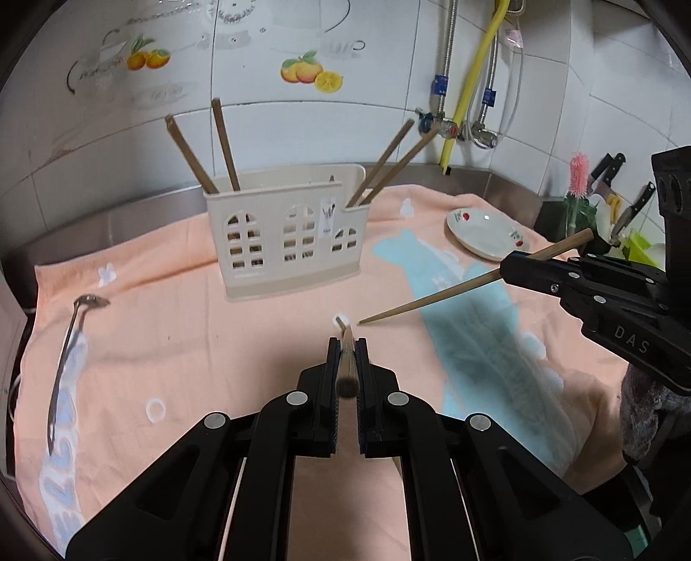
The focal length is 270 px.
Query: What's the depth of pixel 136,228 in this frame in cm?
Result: 29 cm from the camera.
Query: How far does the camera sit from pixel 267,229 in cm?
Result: About 27 cm.
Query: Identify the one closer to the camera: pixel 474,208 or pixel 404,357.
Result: Pixel 404,357 sits closer.
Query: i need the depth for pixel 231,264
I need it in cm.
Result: I'd estimate 28 cm.
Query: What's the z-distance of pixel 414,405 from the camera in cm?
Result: Estimated at 7 cm.
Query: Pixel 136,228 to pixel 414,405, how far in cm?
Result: About 41 cm.
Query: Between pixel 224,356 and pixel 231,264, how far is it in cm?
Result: My estimate is 10 cm.
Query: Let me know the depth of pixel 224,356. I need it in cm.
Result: Roughly 25 cm from the viewpoint.
